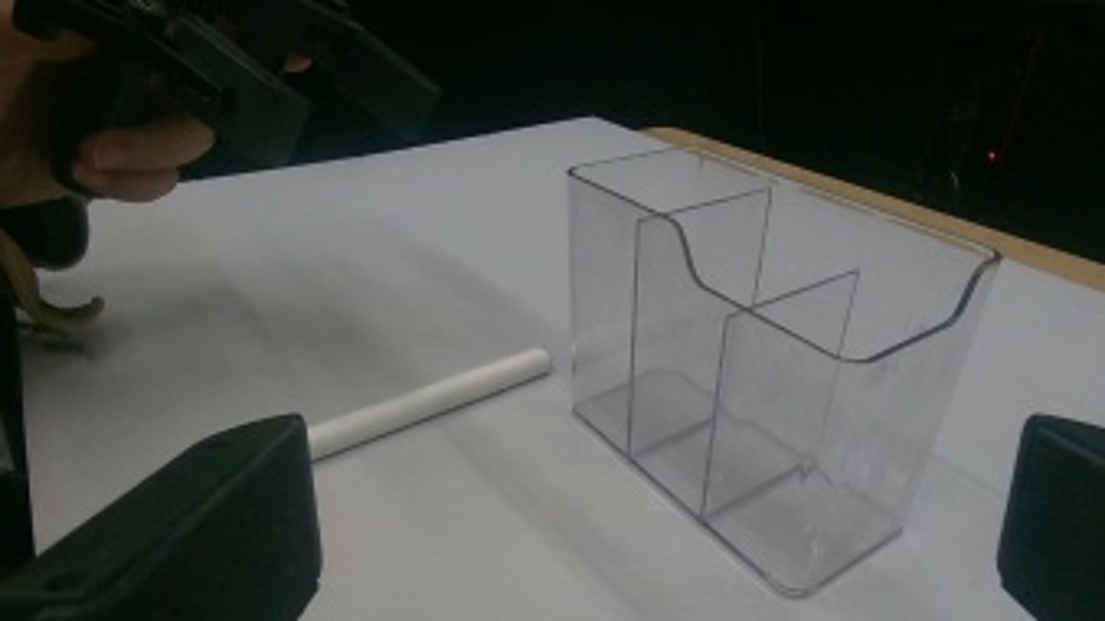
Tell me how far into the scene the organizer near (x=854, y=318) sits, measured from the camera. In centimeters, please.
Close to 23.1 centimeters.
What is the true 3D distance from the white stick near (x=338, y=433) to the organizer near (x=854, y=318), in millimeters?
189 millimeters
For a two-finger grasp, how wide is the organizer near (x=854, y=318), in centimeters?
Something like 12.5 centimeters.
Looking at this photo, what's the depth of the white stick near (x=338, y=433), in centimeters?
26.9 centimeters or so.
